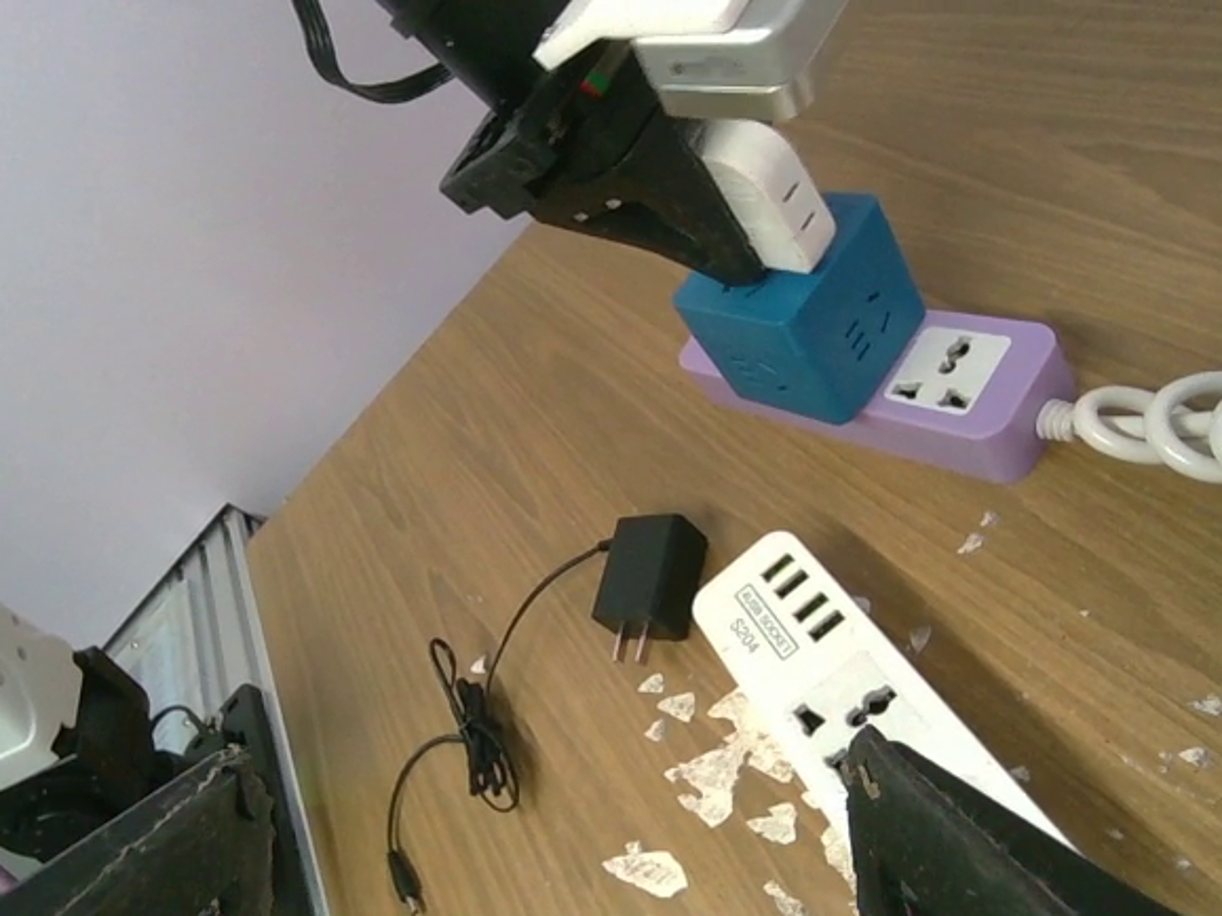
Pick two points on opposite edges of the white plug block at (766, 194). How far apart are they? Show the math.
Actual size ≈ 2.4 cm
Edges: (735, 213), (806, 171)
Size in pixels = √((806 − 735)² + (213 − 171)²) = 82 px
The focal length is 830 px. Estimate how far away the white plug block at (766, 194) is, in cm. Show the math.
Depth = focal length × actual size / size in pixels = 830 × 2.4 / 82 = 24.3 cm
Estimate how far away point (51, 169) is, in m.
0.526
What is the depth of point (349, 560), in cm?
54.7
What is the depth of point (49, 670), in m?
0.361
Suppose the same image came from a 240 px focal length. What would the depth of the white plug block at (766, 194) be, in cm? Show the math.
Depth = focal length × actual size / size in pixels = 240 × 2.4 / 82 = 7.0 cm
